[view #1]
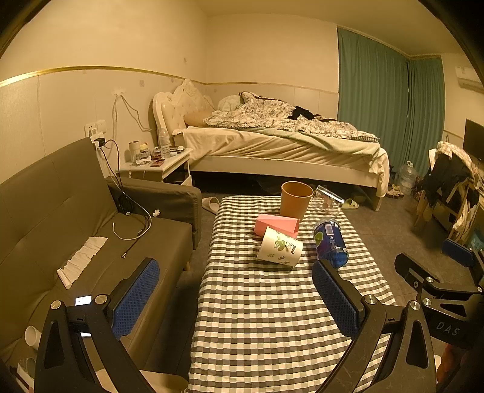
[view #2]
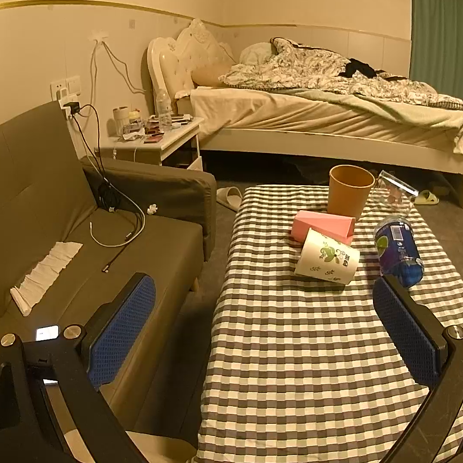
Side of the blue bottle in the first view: right.
